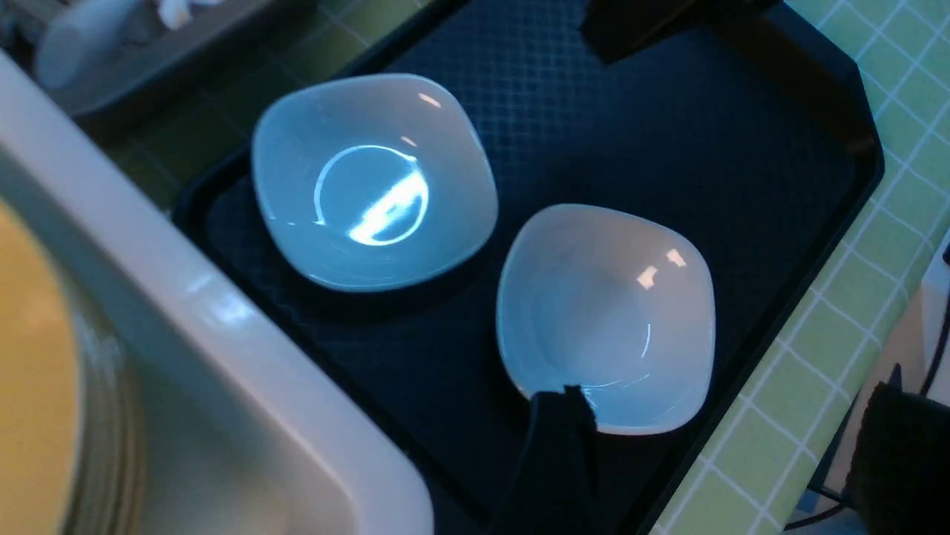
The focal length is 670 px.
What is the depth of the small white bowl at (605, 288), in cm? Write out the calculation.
Physical span ~ 12.7 cm
Opposite edges: (497, 304), (714, 337)
Span in the image = sqrt((714 - 497)**2 + (337 - 304)**2) = 219 px
Depth = focal length * physical span / span in the image = 670 * 12.7 / 219 = 38.9 cm
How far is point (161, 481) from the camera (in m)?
0.318
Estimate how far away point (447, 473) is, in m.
0.348
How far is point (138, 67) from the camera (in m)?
0.296
